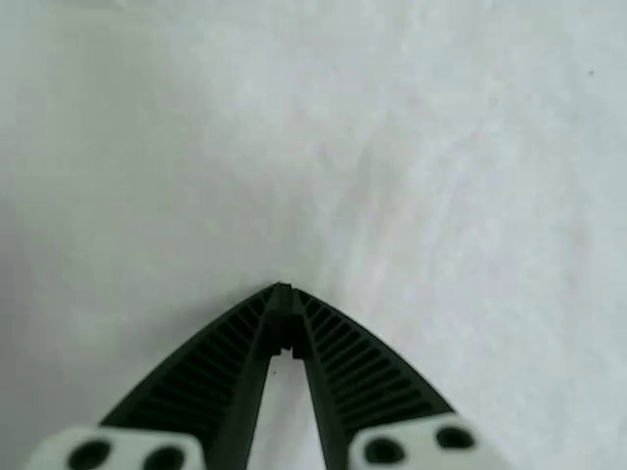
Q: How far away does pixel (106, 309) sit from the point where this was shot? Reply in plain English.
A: Pixel (106, 309) sits about 13.8 centimetres away.
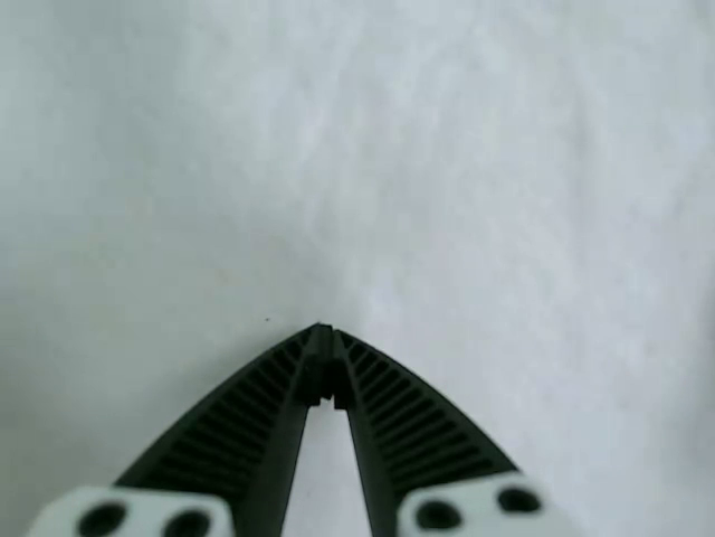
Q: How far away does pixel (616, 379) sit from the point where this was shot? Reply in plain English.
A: Pixel (616, 379) sits about 12.5 centimetres away.
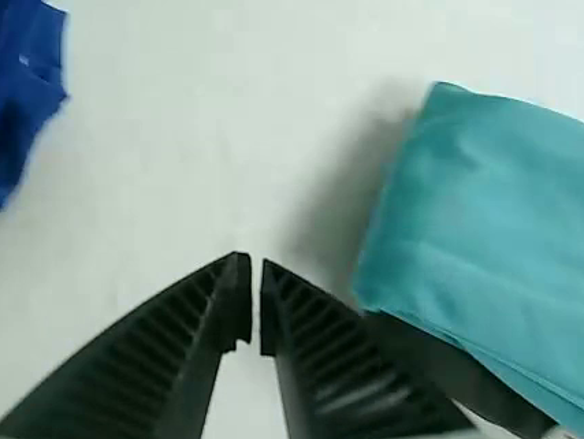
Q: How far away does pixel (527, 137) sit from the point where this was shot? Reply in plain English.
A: Pixel (527, 137) sits about 27.7 centimetres away.
